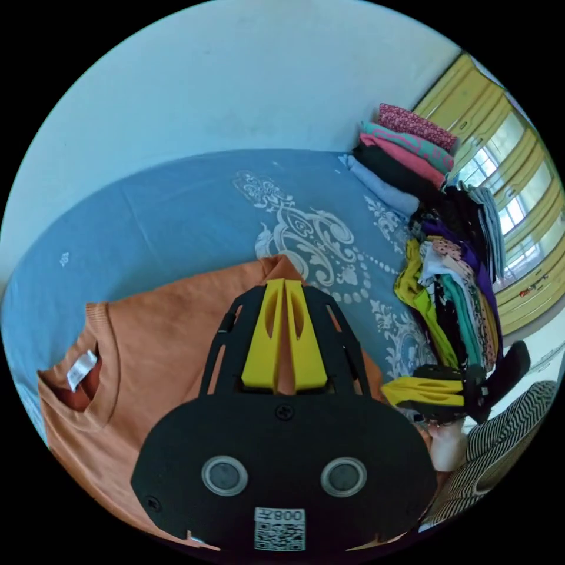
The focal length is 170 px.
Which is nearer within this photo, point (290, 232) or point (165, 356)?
point (165, 356)

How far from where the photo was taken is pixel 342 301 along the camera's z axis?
336 mm

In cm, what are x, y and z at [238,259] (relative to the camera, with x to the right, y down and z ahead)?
(-8.3, -5.1, 28.2)

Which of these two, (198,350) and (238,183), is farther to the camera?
(238,183)

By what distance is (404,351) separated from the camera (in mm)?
355

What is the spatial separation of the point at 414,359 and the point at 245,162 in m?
0.77

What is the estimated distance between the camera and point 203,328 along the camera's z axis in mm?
209

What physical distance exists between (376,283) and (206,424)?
0.46m

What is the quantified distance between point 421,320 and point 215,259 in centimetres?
58.5

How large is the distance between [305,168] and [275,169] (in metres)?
0.16

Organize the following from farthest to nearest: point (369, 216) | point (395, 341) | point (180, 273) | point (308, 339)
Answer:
point (369, 216), point (395, 341), point (180, 273), point (308, 339)

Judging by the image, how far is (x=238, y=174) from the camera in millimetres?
381

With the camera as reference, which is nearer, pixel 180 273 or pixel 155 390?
pixel 155 390

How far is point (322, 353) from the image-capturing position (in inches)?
2.91

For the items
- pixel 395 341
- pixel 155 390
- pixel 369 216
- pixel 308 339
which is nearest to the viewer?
pixel 308 339

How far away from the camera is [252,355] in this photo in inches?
2.88

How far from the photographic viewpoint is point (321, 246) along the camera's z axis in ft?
1.24

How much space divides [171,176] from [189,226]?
193 mm

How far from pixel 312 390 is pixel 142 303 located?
22.7cm

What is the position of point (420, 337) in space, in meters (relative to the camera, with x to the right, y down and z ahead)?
(0.421, 0.152, 0.403)

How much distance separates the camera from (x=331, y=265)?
36.6 cm

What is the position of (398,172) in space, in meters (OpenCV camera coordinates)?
(0.544, -0.559, 0.572)

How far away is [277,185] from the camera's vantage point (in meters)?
0.42
